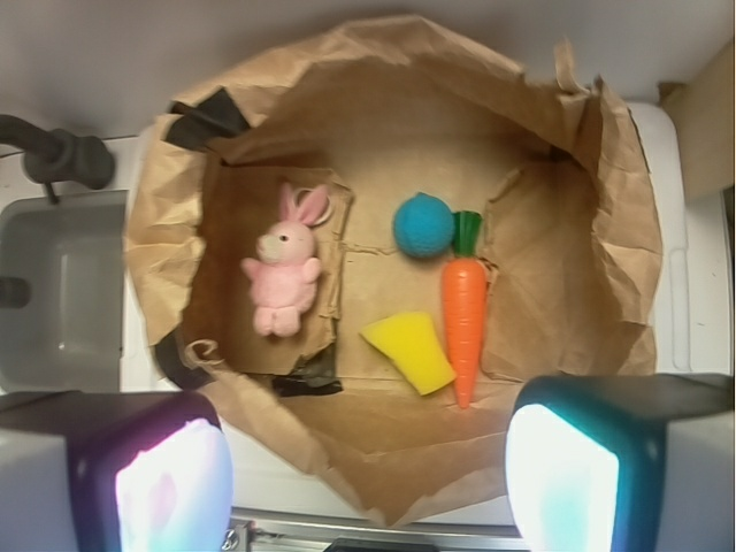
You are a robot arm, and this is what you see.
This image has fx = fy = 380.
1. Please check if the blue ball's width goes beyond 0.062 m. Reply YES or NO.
NO.
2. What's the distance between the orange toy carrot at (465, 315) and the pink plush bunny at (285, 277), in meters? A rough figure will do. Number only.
0.12
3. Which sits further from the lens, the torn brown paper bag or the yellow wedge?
yellow wedge
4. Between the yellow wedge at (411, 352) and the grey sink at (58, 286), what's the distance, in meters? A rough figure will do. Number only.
0.36
